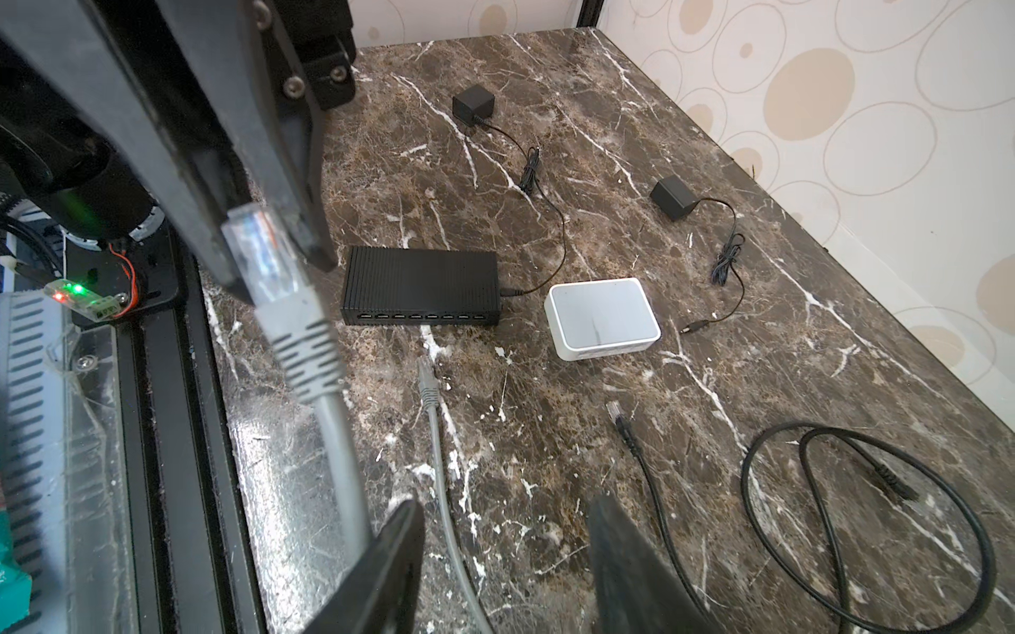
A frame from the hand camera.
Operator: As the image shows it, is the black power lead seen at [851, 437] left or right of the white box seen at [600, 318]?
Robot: right
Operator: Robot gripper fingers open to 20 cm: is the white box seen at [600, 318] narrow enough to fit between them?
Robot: yep
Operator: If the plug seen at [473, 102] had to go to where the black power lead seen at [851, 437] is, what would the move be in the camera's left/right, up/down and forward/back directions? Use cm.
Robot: right: 39 cm, down: 38 cm, back: 12 cm
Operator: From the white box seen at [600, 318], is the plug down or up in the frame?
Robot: up
